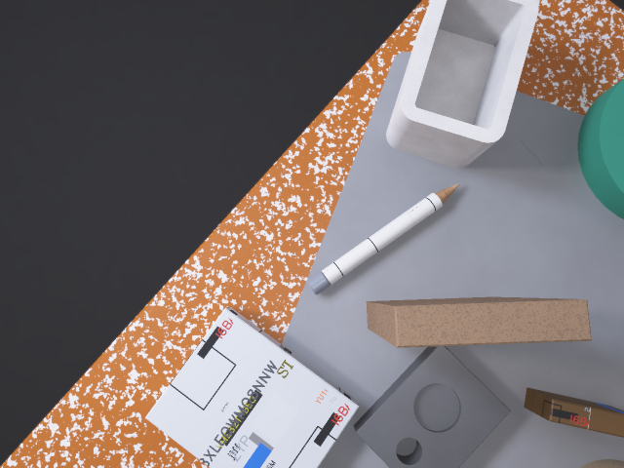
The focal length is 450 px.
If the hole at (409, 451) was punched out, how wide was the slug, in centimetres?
1.6 cm
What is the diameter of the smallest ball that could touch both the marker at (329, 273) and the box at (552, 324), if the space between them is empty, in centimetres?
2.2 cm
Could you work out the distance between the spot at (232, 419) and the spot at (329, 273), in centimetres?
10.6 cm
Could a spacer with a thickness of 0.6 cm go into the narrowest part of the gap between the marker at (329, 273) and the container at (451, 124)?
yes
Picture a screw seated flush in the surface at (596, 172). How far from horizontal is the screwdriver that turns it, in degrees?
0 deg
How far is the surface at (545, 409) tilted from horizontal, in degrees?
89 deg
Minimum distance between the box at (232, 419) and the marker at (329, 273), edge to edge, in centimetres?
3.9 cm
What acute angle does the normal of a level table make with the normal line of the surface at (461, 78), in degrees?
0 deg
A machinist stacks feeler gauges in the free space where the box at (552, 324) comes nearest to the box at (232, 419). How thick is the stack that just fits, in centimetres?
4.1 cm
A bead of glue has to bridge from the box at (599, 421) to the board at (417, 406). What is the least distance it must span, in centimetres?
1.5 cm
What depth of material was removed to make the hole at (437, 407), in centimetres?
0.3 cm
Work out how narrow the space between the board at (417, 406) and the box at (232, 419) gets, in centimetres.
0.8 cm
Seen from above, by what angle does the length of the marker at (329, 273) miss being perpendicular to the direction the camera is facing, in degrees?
35 deg
